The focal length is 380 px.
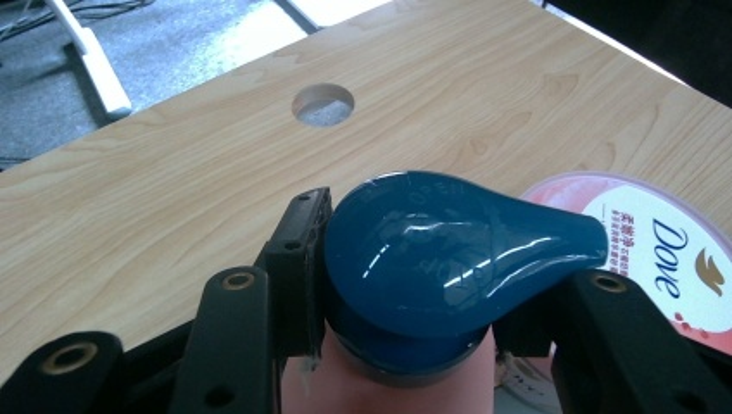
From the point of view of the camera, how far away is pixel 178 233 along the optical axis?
0.24m

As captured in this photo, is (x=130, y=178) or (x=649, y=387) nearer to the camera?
(x=649, y=387)

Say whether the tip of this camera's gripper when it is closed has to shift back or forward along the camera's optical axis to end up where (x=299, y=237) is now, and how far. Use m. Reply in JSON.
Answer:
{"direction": "back", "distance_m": 0.033}

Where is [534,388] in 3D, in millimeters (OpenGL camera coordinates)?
(72, -78, -160)

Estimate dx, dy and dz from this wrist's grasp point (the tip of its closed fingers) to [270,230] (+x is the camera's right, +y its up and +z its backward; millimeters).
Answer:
(-70, -7, -124)

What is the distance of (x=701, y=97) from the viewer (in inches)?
11.82

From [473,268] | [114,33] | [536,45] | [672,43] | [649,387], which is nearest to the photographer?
[649,387]

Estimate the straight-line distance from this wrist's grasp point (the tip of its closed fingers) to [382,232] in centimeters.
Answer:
3.9

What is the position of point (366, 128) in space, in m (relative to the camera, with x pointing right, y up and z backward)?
(0.000, 0.060, -0.284)

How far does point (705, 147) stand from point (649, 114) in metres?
0.04

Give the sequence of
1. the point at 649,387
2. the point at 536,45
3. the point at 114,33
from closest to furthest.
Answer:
the point at 649,387 → the point at 536,45 → the point at 114,33

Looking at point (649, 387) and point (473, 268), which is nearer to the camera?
point (649, 387)

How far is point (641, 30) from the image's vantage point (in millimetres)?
1021

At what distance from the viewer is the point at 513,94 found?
30.3cm

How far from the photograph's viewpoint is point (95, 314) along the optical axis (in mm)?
209

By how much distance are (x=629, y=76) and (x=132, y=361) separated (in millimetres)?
387

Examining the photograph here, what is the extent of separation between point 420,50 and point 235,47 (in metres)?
1.16

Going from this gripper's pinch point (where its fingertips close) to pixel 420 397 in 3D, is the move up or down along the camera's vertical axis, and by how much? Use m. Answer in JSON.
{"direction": "down", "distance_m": 0.037}

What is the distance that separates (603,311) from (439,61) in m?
0.30

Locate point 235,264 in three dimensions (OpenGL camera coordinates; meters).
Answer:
(-0.079, -0.034, -0.225)

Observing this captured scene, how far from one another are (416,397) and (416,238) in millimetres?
40

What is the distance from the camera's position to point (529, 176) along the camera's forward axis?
25.9 cm

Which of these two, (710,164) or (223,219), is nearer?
(223,219)

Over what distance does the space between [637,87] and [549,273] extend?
319 millimetres

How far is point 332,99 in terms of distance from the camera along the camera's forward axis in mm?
313

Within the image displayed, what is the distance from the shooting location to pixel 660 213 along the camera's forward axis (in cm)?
15.8

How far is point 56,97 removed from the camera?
1.17 meters
